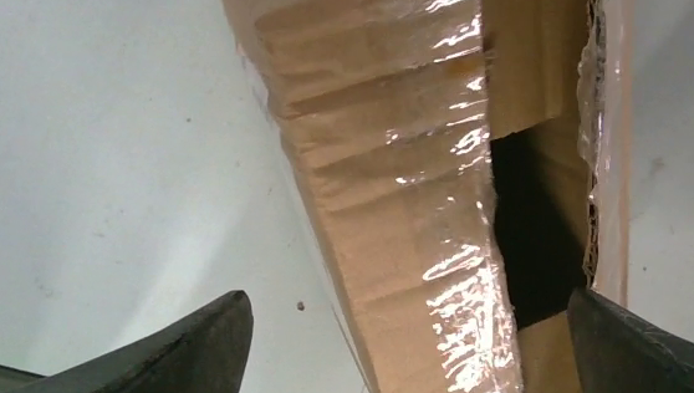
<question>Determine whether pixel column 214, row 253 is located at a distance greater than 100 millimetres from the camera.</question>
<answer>Yes.</answer>
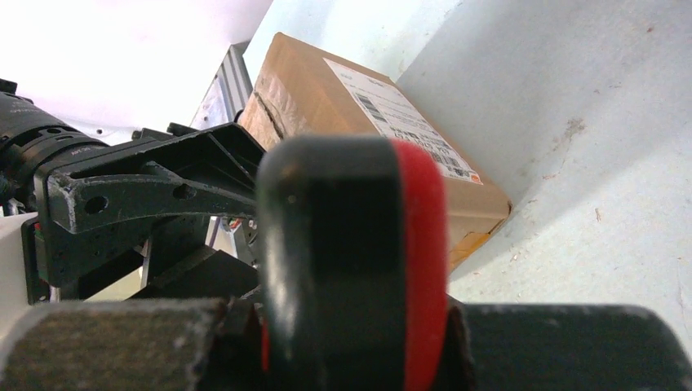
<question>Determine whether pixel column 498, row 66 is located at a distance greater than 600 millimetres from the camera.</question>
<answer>No.</answer>
